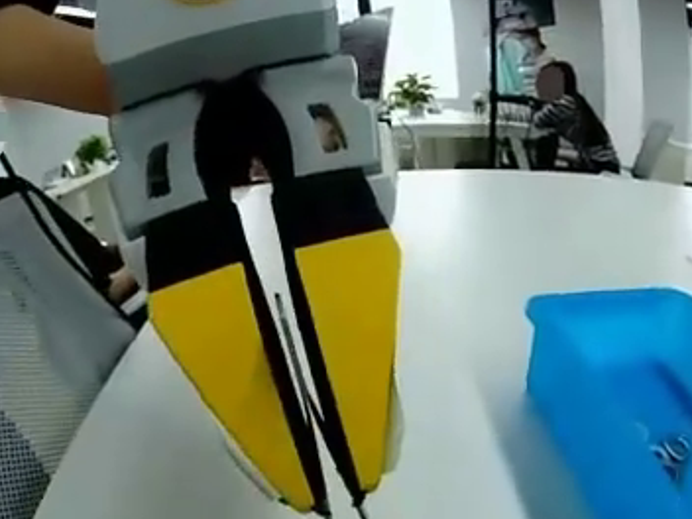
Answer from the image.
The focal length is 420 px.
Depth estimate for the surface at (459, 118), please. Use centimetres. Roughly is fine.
I'd say 243 centimetres.
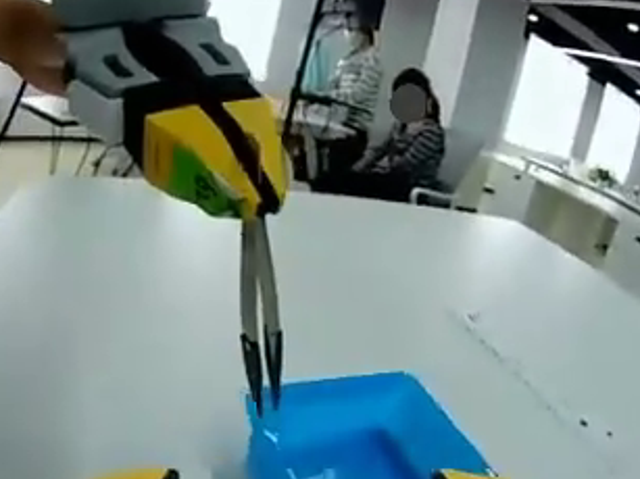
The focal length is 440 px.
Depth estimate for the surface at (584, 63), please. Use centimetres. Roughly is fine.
I'd say 499 centimetres.
